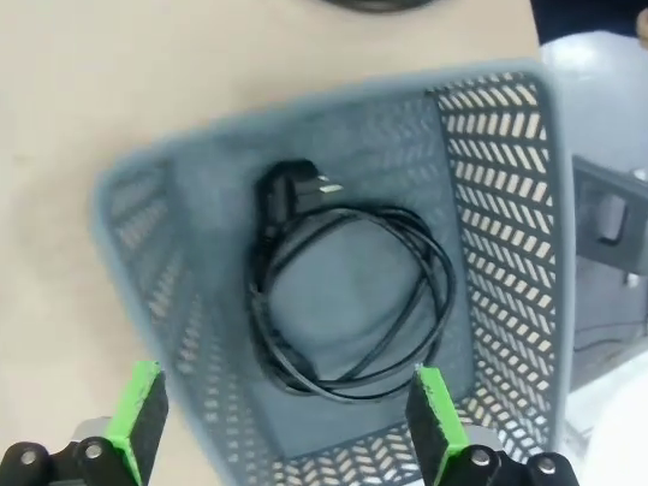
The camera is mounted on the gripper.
Looking from the camera, how much further away is pixel (644, 207) than pixel (197, 94)? No need to be exact. Answer: 0.75 metres
Please tell me the depth of pixel (7, 301) as seen from the camera. No need to be exact. Answer: 0.28 metres
In the actual world, pixel (197, 94) is how far from pixel (417, 313)? No need to be exact. Answer: 0.23 metres
Please estimate how far pixel (265, 42) lies from pixel (378, 236). No need to be exact. Answer: 0.16 metres
For this image, determine the depth of pixel (417, 313). No need to be exact. Answer: 0.35 metres
what is distance of pixel (641, 313) to the camera
No need to be exact. Answer: 1.63 metres
What is the true 3D distance from pixel (641, 313) to pixel (644, 207)? No need to be exact. Answer: 0.93 metres
Estimate how far from the lens pixel (378, 236) is. No need to be exact. Answer: 0.32 metres
